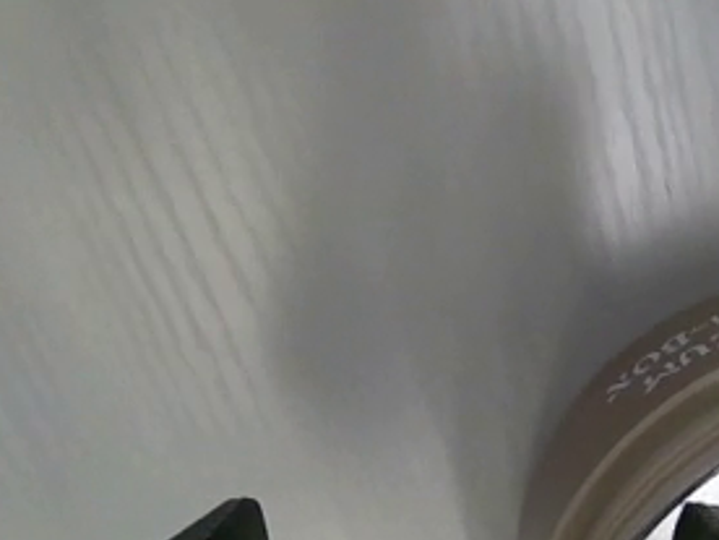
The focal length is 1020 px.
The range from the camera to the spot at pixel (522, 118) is 18 cm.
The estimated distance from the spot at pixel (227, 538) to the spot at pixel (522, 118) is 9 cm.
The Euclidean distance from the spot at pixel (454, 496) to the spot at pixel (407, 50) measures 8 cm.
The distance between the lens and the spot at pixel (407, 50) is 18 cm.
